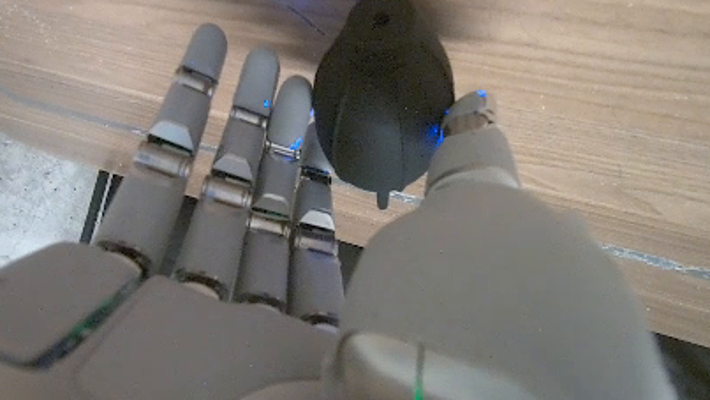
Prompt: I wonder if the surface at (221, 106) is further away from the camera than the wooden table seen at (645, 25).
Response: yes

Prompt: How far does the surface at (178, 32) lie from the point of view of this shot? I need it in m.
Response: Around 0.206 meters.

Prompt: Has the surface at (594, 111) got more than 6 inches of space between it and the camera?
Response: yes

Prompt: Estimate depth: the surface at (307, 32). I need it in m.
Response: Somewhere near 0.184 meters.

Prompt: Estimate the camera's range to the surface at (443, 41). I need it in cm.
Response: Approximately 17.0 centimeters.

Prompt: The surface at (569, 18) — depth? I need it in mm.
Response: It's roughly 149 millimeters from the lens.

